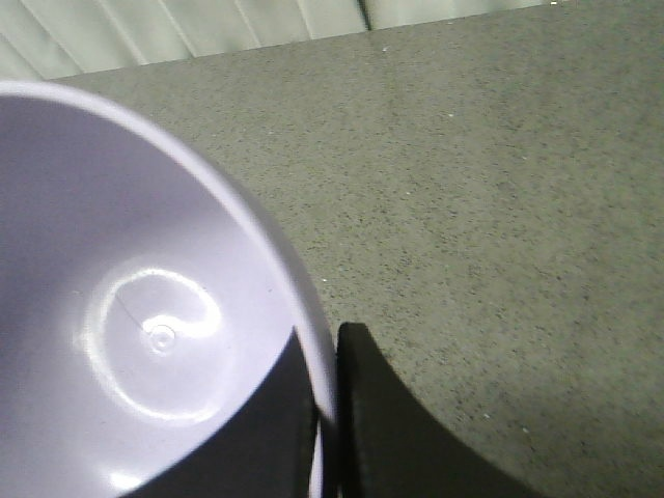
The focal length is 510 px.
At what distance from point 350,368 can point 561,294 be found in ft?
1.120

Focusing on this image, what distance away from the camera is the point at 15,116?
11.6cm

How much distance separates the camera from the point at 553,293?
1.290 feet

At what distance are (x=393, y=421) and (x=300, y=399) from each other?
0.61 inches

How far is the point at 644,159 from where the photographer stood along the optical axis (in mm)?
429

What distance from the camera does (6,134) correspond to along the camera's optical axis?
12.0 centimetres

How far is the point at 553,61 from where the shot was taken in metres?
0.530

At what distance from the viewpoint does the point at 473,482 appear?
0.061m

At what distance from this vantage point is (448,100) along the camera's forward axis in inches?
21.80

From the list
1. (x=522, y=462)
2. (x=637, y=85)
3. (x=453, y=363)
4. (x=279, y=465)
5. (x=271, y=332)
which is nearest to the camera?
(x=279, y=465)

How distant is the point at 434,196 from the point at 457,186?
0.076 feet

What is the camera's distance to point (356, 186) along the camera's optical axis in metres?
0.530

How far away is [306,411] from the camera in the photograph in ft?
0.262

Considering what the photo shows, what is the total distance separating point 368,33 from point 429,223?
1.076 ft

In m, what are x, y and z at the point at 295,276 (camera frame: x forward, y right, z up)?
(0.097, -0.008, -0.008)

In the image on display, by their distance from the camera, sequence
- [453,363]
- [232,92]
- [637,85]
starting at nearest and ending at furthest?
[453,363]
[637,85]
[232,92]

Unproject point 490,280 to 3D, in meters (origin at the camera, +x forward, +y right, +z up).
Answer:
(0.416, 0.125, -0.036)

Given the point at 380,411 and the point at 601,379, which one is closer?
the point at 380,411

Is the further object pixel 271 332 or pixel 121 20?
pixel 121 20

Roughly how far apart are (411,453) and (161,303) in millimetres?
112

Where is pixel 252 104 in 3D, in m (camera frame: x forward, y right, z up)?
(0.689, -0.112, 0.178)

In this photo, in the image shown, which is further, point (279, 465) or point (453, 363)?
point (453, 363)
